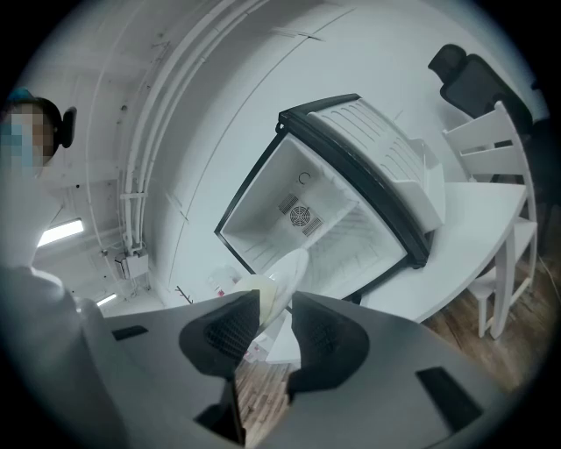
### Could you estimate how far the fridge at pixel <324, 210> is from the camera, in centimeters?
49.4

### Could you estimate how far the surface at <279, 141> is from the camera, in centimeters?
29.8

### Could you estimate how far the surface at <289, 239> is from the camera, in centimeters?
57.6

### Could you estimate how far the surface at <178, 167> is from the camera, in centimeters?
138.4

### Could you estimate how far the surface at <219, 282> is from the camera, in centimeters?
128.6

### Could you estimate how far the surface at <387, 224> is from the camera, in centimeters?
25.2

